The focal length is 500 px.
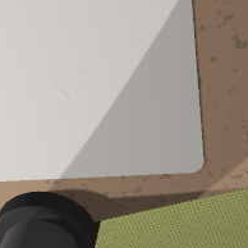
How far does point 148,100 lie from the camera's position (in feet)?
1.25

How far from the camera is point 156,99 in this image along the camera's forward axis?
1.245ft

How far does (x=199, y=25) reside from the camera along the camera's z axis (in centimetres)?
34.3

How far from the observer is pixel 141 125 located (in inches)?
15.54

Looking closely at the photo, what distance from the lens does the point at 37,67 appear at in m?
0.38

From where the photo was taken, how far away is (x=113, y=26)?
1.150 feet
